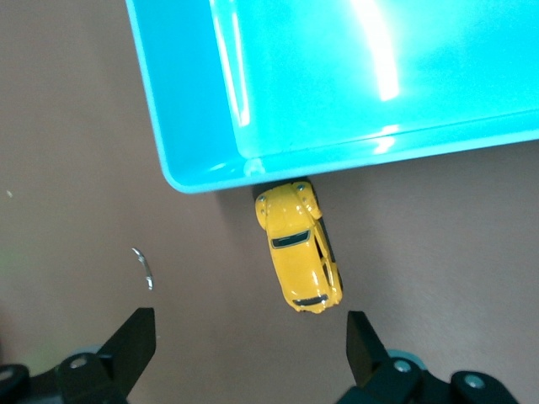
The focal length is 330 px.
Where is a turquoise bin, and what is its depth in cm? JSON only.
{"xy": [268, 90], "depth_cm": 25.0}
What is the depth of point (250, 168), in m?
0.211
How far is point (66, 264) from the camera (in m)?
0.322
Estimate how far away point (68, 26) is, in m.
0.271
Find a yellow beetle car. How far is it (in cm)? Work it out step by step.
Location: (289, 214)
Edge pixels: (279, 186), (322, 311)
Size in pixels = √((322 - 279)² + (311 - 186)²) = 132 px
Physical size ≈ 10.1 cm
Depth = focal length × physical size / size in pixels = 330 × 10.1 / 132 = 25.2 cm
